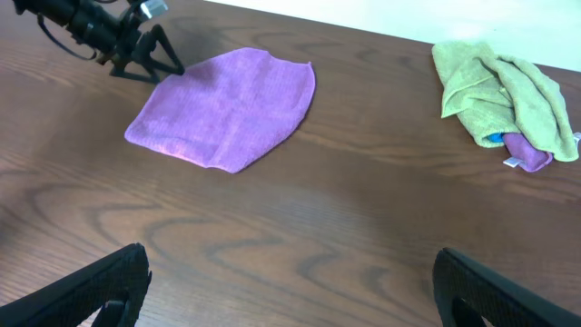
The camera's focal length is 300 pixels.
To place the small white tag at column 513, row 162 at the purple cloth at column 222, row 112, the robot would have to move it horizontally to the left in the image.
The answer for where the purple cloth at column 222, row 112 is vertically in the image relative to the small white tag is up.
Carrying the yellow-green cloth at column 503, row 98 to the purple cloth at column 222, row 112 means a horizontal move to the left in the frame.
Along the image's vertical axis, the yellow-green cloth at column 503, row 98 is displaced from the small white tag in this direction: up.
